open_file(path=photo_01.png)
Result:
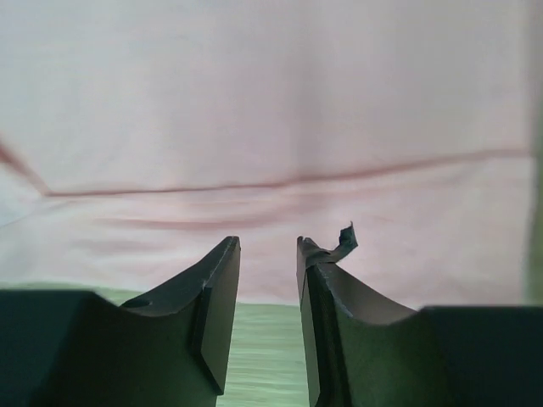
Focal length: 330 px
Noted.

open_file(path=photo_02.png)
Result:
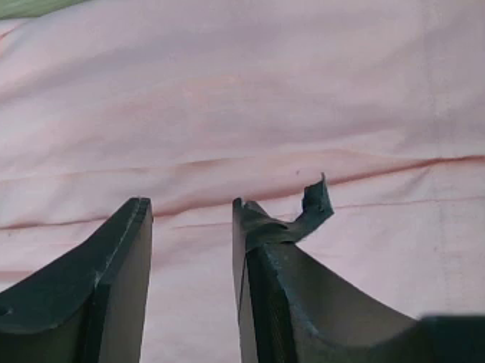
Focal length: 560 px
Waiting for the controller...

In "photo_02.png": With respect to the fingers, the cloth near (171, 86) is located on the left.
